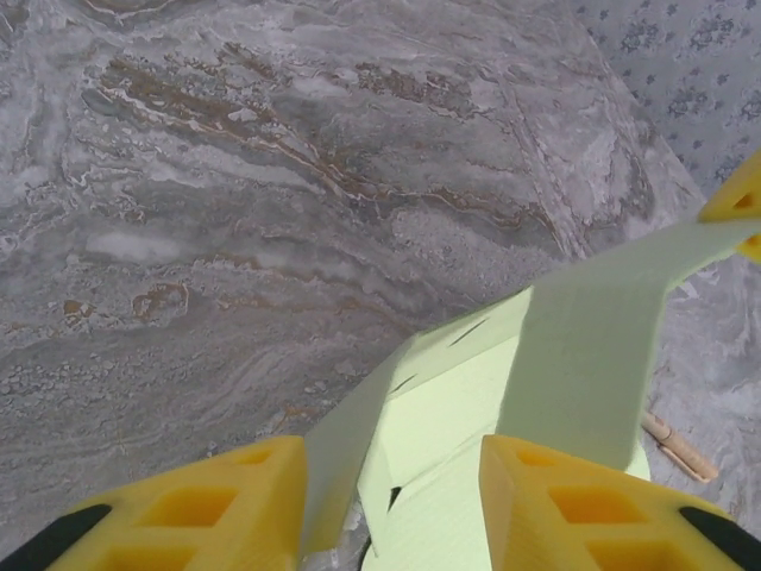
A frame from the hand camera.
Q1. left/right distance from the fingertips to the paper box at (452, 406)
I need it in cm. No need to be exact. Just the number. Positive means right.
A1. 3

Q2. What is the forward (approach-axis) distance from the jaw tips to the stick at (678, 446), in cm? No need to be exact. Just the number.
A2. 19

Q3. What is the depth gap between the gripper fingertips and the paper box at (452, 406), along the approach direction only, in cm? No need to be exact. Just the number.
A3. 12

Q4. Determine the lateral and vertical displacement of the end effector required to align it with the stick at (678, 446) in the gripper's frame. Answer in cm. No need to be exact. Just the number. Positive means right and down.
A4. 21, 18

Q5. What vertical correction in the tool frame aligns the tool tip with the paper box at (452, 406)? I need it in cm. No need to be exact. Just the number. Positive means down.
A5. 9

